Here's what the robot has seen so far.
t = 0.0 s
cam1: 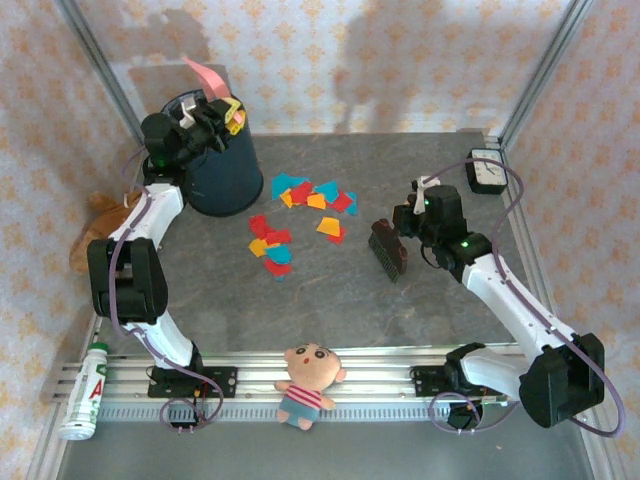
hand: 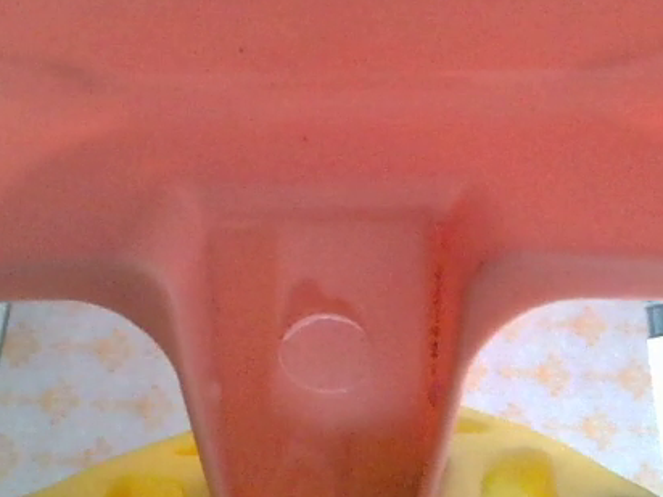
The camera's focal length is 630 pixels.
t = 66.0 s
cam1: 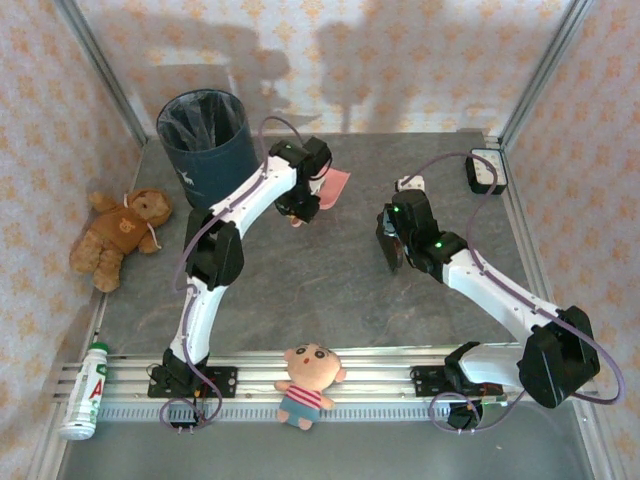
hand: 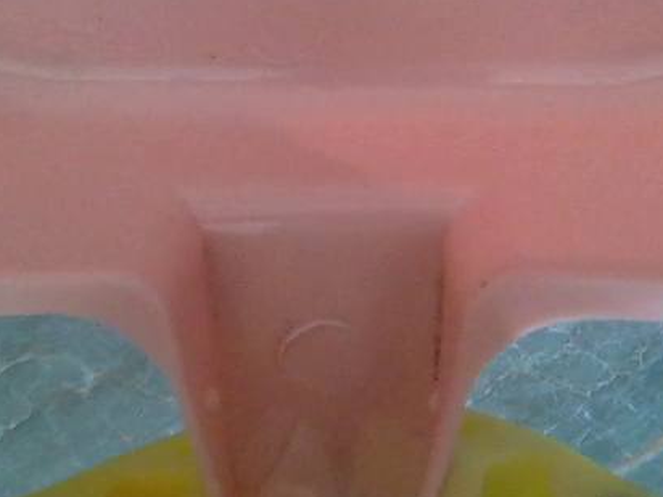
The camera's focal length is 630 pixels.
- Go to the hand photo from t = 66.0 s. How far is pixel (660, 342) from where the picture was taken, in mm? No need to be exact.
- 201 mm
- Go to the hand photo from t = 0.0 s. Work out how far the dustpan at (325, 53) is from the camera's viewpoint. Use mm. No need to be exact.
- 71 mm
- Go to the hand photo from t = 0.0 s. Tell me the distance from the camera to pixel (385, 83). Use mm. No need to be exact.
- 71 mm
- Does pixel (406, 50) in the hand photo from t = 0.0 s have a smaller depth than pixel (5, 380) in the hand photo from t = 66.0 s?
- yes
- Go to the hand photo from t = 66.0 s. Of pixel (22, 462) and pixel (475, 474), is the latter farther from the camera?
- no
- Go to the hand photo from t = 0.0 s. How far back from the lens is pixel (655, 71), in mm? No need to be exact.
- 70 mm
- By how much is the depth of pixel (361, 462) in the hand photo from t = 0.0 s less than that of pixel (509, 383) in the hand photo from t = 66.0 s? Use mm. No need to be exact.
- 136 mm
